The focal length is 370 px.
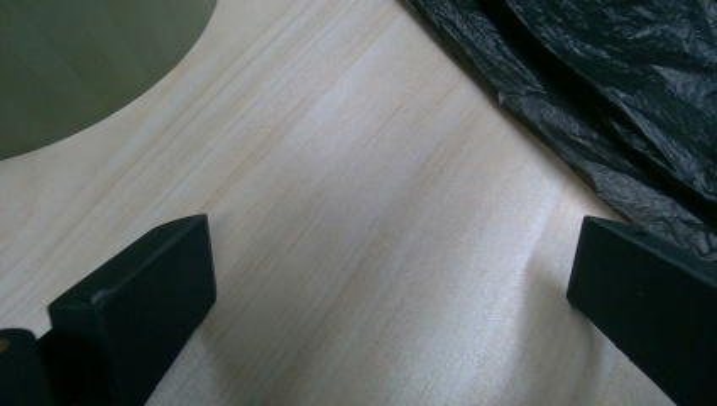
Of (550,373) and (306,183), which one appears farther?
(306,183)

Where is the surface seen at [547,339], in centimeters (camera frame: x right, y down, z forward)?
(4.9, 3.5, 9.4)

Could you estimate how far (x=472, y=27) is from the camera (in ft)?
0.46

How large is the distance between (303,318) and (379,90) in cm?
8.1

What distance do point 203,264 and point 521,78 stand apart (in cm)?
11.9

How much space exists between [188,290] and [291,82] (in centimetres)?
8.5

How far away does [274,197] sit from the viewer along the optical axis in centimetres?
11.2

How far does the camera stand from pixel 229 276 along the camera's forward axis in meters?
0.10

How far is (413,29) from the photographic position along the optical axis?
0.14 m

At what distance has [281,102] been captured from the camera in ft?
0.42

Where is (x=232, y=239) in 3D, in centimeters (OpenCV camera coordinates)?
(-3.6, 1.0, 10.6)

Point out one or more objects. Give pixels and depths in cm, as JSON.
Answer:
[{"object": "bag", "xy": [618, 93], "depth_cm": 12.3}]

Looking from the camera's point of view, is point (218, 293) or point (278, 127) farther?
point (278, 127)

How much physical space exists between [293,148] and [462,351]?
78mm

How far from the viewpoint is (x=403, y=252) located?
0.342 ft

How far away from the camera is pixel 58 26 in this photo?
0.10m

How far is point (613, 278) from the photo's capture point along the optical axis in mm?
74
